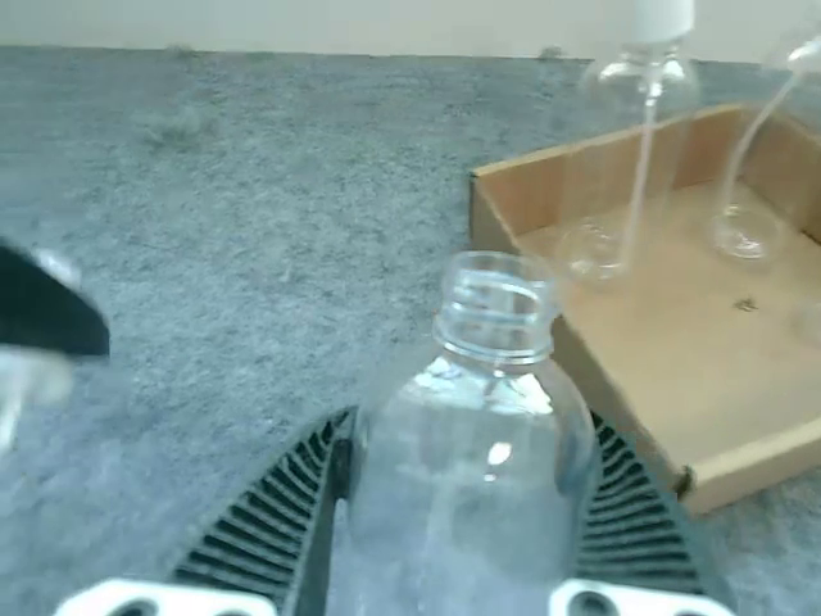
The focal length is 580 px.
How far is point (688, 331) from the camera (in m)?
0.238
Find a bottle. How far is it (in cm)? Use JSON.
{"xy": [475, 475], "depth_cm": 10.0}
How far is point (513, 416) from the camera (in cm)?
10.2
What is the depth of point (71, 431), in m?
0.222
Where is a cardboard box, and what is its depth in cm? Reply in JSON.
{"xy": [690, 356], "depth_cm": 23.0}
